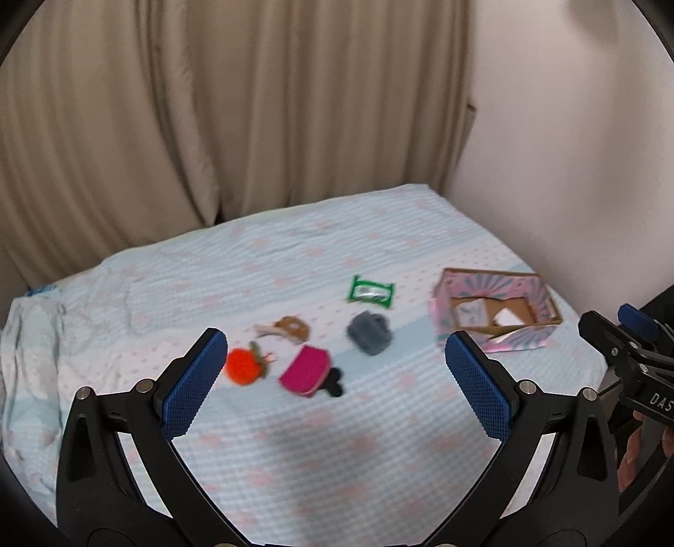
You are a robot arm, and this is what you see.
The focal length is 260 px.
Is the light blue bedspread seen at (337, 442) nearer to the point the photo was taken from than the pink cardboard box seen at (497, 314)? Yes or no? yes
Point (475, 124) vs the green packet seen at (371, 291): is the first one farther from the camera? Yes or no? yes
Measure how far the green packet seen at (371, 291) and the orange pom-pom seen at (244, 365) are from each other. 12.4 in
